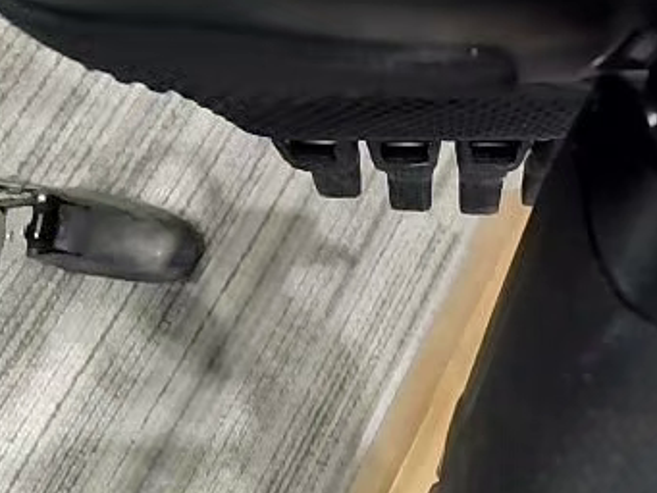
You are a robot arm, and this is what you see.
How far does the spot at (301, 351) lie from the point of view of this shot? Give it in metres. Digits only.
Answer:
0.554
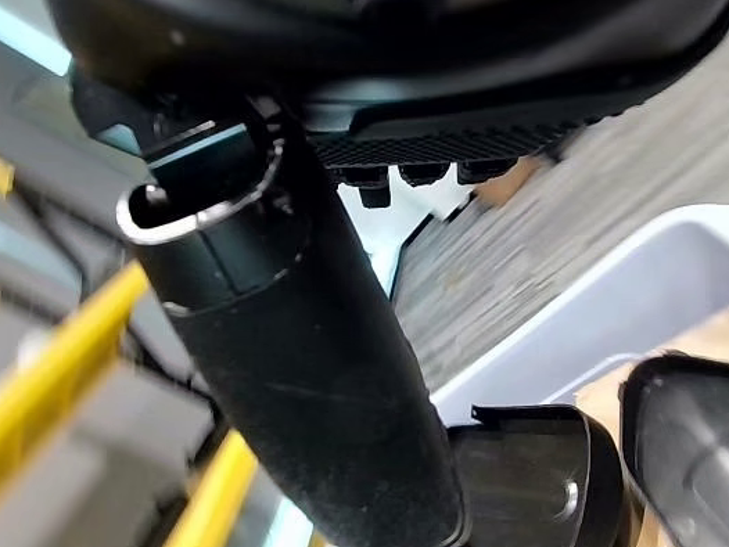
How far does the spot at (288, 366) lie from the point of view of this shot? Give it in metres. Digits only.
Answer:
0.065
